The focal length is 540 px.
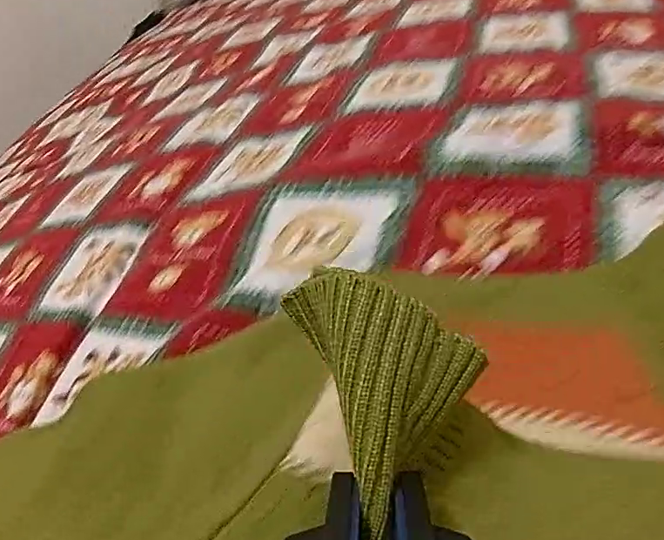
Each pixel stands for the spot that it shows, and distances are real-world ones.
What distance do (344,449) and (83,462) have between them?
12.7 cm

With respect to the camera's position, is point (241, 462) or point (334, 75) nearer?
point (241, 462)

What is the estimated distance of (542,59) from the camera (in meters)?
0.365

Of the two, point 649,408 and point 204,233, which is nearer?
point 649,408

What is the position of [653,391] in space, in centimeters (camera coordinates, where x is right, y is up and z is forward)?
(10.8, -3.8, 15.4)

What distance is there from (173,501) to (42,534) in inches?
2.97

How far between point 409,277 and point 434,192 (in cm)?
6.7

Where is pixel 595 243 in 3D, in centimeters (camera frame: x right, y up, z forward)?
(11.4, 1.5, 21.4)

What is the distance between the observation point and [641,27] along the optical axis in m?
0.377

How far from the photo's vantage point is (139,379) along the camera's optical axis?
0.770 ft

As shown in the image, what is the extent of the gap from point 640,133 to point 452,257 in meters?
0.142

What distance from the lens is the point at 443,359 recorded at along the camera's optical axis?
0.128m

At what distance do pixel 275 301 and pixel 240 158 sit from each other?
17.4 centimetres

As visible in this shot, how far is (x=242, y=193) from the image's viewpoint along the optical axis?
0.336 metres

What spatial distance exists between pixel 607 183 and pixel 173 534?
0.812 feet

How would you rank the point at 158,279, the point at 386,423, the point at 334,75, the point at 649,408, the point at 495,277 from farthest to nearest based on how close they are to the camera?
1. the point at 334,75
2. the point at 158,279
3. the point at 495,277
4. the point at 649,408
5. the point at 386,423

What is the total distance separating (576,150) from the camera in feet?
0.868

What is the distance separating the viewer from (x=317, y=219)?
28.7 centimetres

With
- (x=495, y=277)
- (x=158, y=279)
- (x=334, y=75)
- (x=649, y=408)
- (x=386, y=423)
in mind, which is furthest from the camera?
(x=334, y=75)

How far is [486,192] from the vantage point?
0.260m

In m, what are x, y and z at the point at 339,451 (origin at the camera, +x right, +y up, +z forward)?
(0.002, -0.059, 0.167)

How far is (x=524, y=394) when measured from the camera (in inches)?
6.71
